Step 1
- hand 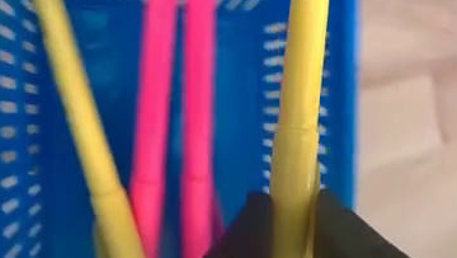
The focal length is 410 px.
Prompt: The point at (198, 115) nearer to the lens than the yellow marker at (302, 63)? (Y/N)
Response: N.

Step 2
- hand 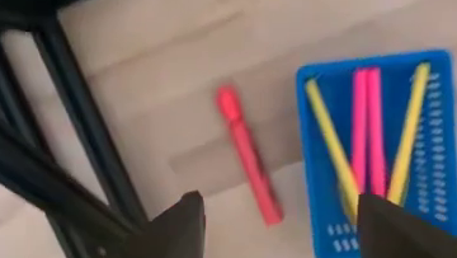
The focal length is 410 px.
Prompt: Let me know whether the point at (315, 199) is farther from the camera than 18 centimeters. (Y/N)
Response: Y.

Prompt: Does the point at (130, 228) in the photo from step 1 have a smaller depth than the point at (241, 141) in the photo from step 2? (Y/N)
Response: Y.

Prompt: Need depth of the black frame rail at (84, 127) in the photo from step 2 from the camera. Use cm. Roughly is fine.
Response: 34

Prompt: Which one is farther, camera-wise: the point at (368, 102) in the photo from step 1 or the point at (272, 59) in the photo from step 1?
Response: point at (368, 102) in the photo from step 1

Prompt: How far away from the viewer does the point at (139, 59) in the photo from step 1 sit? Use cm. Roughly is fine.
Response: 17

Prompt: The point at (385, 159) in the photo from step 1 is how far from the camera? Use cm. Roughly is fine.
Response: 22

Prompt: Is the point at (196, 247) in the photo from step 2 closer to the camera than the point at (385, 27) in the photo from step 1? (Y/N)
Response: Y.

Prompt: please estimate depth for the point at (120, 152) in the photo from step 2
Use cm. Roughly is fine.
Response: 36

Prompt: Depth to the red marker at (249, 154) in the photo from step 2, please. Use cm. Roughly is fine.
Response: 34

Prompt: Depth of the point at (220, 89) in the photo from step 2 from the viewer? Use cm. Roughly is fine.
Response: 35

